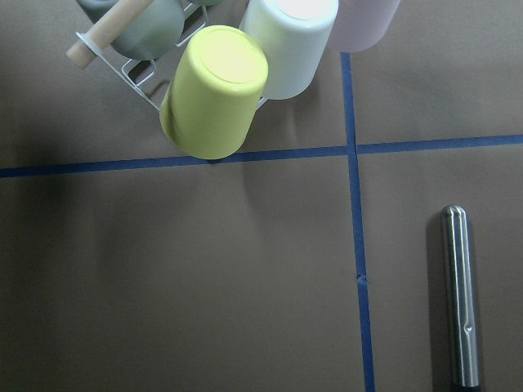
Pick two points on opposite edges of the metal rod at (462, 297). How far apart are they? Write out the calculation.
Real span ≈ 2.6 cm
Opposite edges: (448, 298), (475, 297)
Span in pixels = √((475 - 448)² + (298 - 297)²) = 27 px
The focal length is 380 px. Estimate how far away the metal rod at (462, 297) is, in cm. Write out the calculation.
Depth = focal length × real span / span in pixels = 380 × 2.6 / 27 = 36.6 cm
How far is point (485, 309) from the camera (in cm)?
38.4
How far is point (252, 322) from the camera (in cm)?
39.1
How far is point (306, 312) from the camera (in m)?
0.390
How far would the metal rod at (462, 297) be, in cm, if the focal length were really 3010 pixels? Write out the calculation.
Depth = focal length × real span / span in pixels = 3010 × 2.6 / 27 = 289.9 cm
